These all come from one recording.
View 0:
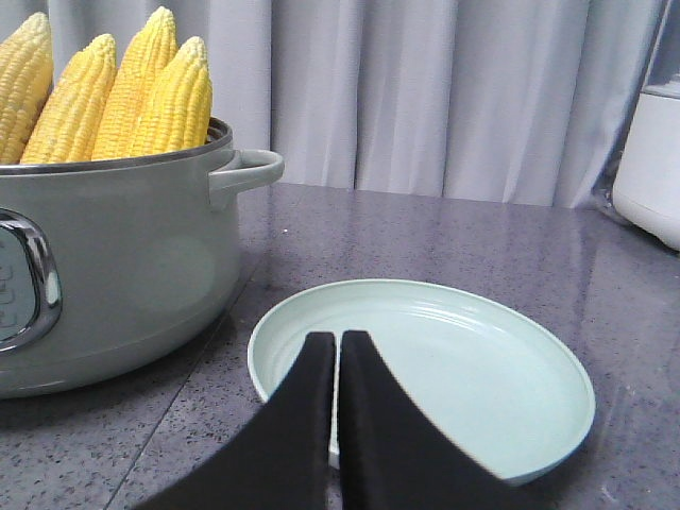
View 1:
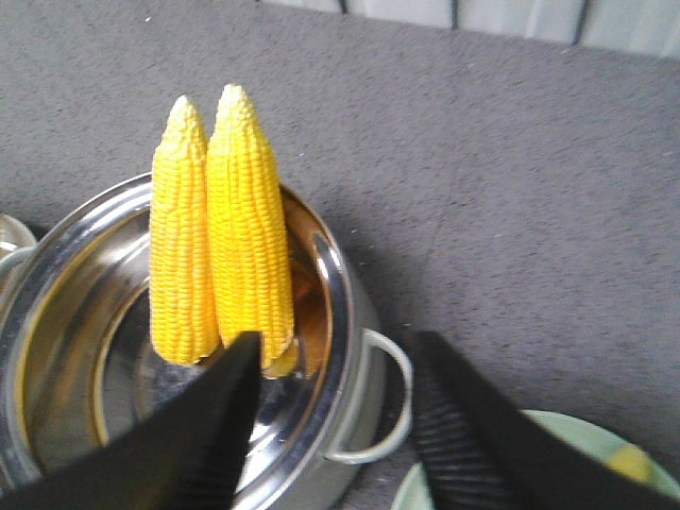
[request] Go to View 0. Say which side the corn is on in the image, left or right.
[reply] Left
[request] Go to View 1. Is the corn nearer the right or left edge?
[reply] Left
